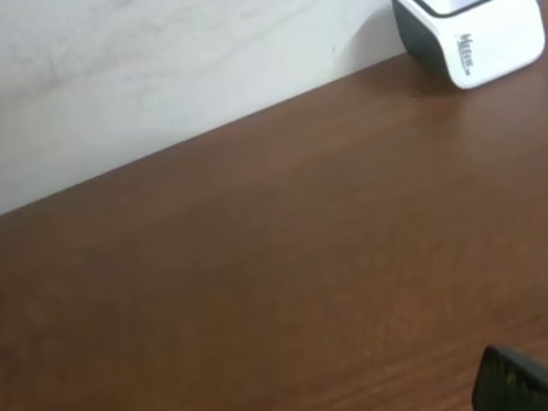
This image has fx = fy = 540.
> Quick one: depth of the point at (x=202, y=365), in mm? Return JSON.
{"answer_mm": 335}
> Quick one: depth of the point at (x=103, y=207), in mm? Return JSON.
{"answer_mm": 554}
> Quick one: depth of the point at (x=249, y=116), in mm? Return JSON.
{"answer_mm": 622}
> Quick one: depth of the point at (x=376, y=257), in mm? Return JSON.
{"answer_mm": 366}
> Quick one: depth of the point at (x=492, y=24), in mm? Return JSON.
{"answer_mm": 479}
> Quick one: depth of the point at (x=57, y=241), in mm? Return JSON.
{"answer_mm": 529}
